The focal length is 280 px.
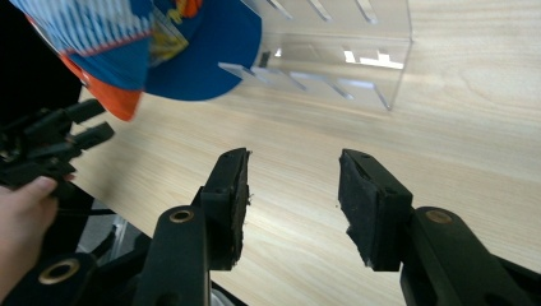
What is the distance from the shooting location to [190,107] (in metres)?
0.362

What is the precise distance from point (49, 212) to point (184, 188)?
0.194 meters

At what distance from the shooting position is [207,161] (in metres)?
0.337

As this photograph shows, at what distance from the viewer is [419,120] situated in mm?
221

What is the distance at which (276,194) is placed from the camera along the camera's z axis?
281 mm

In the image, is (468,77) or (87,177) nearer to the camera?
(468,77)

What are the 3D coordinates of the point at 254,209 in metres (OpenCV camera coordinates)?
(-0.016, 0.060, 0.292)

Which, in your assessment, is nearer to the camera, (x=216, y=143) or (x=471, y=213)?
(x=471, y=213)

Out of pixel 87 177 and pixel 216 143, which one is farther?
pixel 87 177

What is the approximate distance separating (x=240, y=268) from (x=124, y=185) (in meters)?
0.237

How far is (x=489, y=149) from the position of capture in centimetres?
19.6

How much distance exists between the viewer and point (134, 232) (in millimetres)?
1427

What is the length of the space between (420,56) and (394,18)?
40 millimetres

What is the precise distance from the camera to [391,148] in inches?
9.05

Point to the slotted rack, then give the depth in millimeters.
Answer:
[356,70], 250 millimeters

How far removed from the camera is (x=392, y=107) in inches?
9.14

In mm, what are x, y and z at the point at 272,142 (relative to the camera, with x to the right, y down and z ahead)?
(3, -11, 291)

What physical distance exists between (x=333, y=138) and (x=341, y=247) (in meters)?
0.098

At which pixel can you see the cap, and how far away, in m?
(192, 58), 0.242 m
